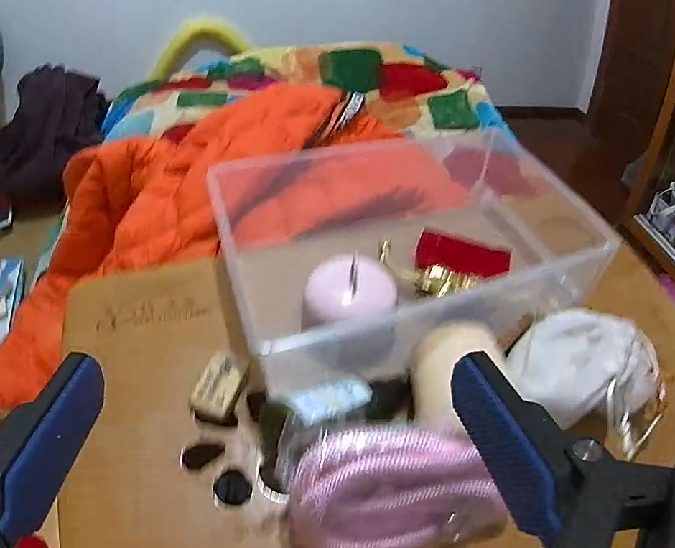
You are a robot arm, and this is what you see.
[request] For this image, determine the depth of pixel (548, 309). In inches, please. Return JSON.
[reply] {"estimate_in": 11.9}
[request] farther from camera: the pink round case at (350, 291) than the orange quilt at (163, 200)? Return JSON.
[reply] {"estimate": false}
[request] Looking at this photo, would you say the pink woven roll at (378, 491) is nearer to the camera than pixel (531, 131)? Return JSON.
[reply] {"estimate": true}
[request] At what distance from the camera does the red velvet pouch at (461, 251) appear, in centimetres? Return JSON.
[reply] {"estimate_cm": 34.8}
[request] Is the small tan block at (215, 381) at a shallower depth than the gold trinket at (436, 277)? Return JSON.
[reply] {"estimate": true}
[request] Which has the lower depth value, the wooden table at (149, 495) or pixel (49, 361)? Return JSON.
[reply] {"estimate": "wooden table at (149, 495)"}
